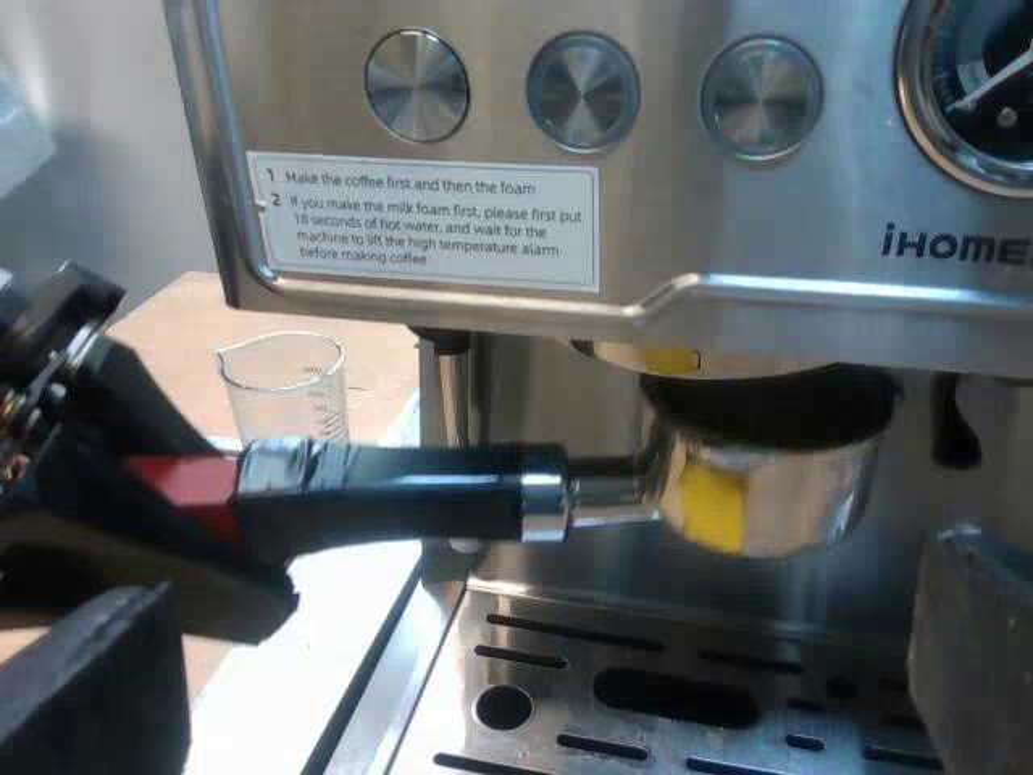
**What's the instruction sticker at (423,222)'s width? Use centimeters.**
Looks like 2.5 centimeters.

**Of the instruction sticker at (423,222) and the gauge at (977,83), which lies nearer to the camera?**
The gauge.

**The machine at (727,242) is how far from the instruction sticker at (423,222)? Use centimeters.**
The distance is about 5.9 centimeters.

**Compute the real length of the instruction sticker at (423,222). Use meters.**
It measures roughly 0.070 meters.

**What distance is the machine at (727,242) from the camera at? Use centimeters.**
It's 18.2 centimeters away.

